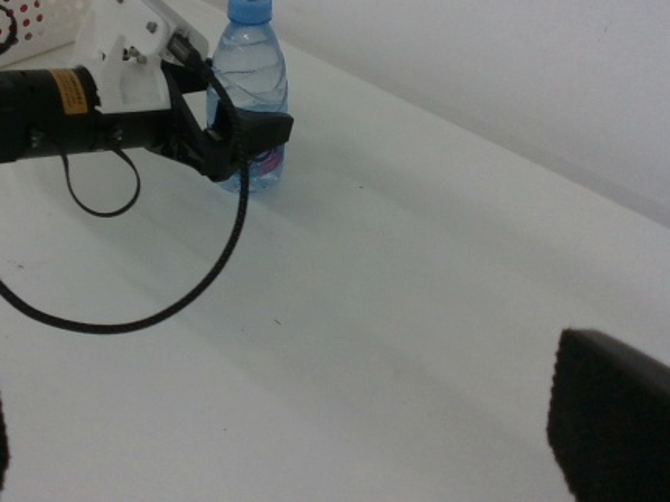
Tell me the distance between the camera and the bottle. ~0.512m
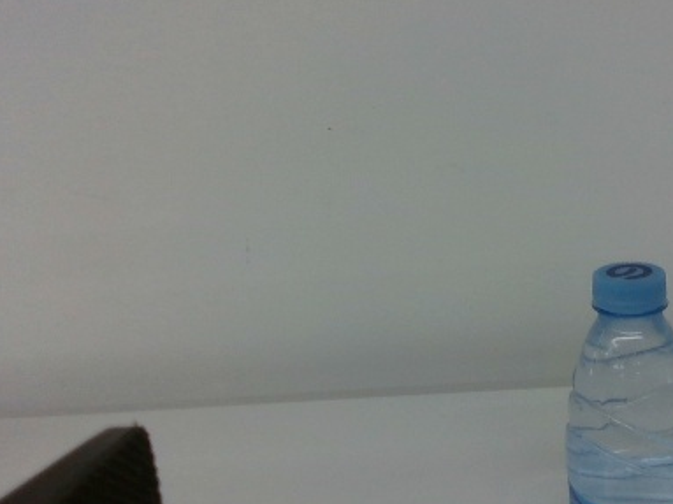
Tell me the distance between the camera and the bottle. ~0.341m
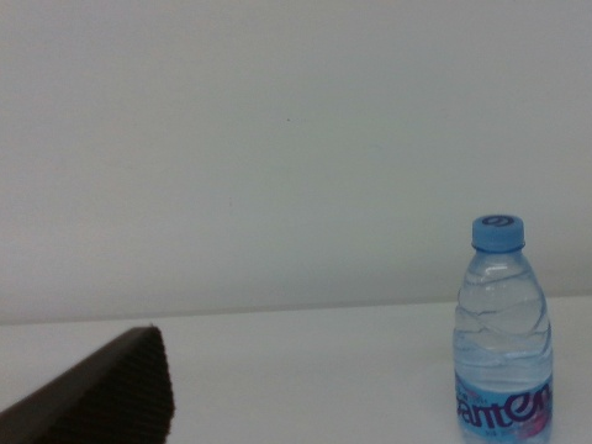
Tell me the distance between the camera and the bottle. ~0.345m
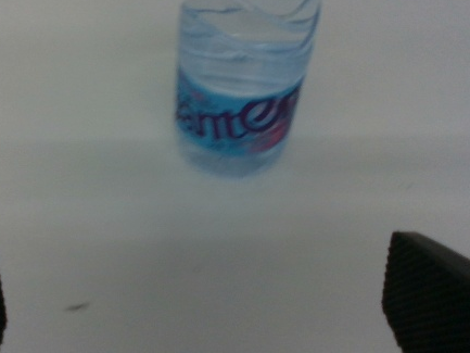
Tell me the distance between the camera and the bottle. ~0.225m
